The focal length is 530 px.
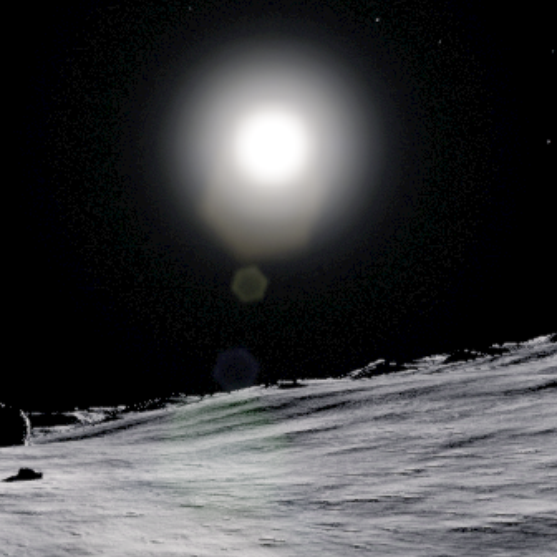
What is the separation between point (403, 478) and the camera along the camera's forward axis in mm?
25126

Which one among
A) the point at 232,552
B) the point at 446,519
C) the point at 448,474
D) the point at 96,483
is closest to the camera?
the point at 232,552

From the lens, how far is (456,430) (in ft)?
128

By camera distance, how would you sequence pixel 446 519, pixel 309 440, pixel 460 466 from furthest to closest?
pixel 309 440 → pixel 460 466 → pixel 446 519

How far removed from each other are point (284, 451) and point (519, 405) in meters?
21.2

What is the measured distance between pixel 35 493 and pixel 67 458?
32.3 m

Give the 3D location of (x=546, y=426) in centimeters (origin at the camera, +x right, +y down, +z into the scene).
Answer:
(1695, 983, 3430)

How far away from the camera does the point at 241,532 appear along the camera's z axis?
57.2 ft

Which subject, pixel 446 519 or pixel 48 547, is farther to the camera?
pixel 446 519

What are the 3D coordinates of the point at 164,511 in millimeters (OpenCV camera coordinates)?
(-4692, 9746, 20722)

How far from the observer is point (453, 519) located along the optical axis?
1752 cm

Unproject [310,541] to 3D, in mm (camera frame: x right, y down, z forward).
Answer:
(998, 8489, 16243)

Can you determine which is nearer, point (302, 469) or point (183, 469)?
point (302, 469)

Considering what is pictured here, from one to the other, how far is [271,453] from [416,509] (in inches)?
923

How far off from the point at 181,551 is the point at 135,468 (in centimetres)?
2572

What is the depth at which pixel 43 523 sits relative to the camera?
18254 mm

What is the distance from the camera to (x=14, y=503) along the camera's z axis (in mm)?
22268

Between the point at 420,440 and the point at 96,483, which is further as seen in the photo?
the point at 420,440

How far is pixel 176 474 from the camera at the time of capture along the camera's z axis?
3280 cm

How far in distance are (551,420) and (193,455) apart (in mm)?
28790

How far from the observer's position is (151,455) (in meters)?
51.3

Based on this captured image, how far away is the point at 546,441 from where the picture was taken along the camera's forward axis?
97.9 feet

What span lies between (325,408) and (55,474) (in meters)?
44.7
